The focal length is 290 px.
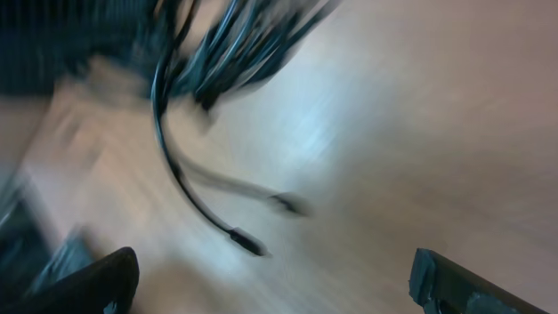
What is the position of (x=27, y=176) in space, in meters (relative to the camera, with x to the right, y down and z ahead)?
(-0.564, 0.044, 0.638)

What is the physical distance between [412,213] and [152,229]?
1.012 ft

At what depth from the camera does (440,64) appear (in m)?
0.24

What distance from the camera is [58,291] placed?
63 millimetres

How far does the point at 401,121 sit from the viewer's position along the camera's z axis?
24.1 cm

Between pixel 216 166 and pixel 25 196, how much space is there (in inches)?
21.59

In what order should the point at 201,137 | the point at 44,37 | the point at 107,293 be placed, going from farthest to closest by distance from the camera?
the point at 201,137
the point at 44,37
the point at 107,293

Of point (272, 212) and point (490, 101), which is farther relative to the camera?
point (272, 212)

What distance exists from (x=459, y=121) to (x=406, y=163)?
0.05m

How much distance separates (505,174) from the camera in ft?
0.64

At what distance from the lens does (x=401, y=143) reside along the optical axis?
0.24 metres

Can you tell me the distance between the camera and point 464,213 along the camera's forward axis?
202mm

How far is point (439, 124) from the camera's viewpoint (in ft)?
0.74

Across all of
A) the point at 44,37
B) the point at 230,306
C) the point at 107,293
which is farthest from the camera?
the point at 230,306

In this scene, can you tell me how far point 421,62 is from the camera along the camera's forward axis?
0.24 metres

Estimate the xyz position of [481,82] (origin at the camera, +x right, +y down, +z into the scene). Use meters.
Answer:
(0.153, -0.057, 0.217)

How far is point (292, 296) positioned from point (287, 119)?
169 millimetres

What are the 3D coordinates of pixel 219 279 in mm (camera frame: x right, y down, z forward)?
(-61, 126, 295)

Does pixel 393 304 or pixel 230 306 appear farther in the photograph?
pixel 230 306

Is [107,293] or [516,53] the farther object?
[516,53]

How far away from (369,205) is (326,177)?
46 millimetres

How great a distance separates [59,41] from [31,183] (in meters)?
0.68

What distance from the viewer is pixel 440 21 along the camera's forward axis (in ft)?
0.81
